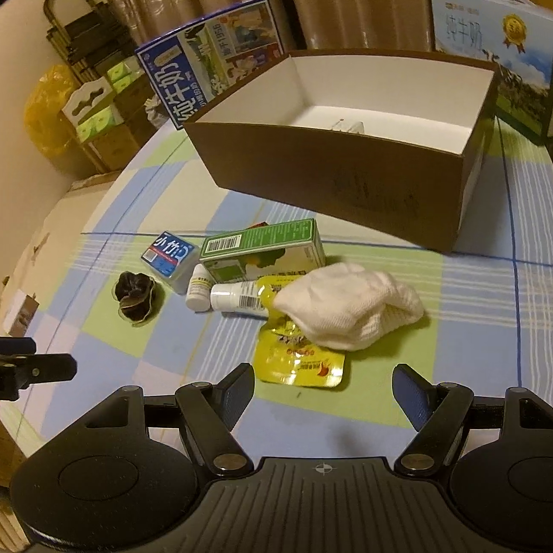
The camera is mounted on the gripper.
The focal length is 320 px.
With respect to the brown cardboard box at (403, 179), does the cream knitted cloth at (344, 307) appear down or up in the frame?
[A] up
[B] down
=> B
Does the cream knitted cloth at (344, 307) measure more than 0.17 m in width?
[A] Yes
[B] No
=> B
